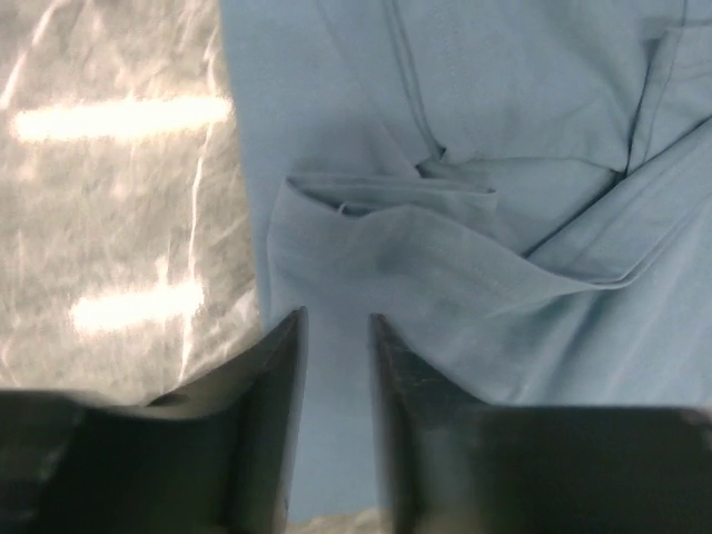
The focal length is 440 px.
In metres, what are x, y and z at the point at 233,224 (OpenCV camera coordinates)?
(-0.058, -0.022, 0.207)

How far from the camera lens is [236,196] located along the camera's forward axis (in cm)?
20.4

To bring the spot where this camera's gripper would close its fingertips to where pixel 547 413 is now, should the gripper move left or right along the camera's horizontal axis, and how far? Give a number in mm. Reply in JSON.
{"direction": "right", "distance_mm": 21}

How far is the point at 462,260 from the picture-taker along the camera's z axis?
214 millimetres

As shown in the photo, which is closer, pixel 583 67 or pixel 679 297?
pixel 583 67

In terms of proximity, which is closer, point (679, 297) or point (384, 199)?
point (384, 199)

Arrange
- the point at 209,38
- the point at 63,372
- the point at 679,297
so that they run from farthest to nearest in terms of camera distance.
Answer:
the point at 679,297 > the point at 63,372 > the point at 209,38

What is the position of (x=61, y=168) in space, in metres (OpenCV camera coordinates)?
(-0.126, -0.044, 0.185)

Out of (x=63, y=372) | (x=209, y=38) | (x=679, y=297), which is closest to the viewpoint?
(x=209, y=38)

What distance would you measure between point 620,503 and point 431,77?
0.21 meters

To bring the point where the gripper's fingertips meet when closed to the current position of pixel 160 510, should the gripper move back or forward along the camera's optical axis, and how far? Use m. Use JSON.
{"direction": "back", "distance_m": 0.101}

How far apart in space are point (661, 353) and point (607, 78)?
0.547ft

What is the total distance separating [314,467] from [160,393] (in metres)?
0.09

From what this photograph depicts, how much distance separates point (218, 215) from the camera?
0.20 metres

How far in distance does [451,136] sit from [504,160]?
3.8 cm

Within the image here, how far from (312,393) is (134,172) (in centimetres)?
13.6

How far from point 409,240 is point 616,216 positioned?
0.402ft

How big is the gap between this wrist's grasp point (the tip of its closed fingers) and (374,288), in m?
0.07

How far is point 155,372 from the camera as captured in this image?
21.9 centimetres

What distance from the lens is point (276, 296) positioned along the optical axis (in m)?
0.21

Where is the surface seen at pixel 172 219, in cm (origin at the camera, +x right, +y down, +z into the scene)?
(-8.4, -2.3, 20.1)

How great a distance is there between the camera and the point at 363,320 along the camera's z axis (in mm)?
223

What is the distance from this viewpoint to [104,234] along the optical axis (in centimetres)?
19.6

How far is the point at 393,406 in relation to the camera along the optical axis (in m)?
0.07

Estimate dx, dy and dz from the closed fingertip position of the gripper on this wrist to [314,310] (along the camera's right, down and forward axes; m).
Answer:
(-0.014, 0.003, 0.066)

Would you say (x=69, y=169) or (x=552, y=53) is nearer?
(x=69, y=169)

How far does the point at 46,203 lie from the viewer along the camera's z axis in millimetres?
188
